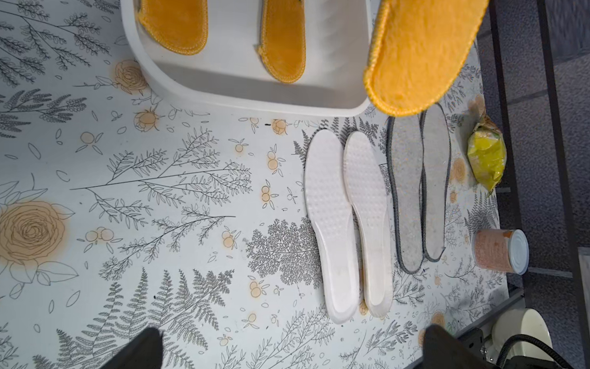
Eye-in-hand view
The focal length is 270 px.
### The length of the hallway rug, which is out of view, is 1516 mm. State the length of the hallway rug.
1516 mm

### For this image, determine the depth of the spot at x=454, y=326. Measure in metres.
0.471 m

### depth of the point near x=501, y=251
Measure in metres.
0.484 m

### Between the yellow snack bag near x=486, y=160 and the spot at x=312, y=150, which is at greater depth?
the yellow snack bag near x=486, y=160

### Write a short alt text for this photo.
Orange, white and grey shoe insoles are arranged in and around a white tray on a botanical-print tablecloth.

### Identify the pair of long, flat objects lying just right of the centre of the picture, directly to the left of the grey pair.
They are a pair of white shoe insoles.

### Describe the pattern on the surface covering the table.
Flowers, ferns and leafy branches

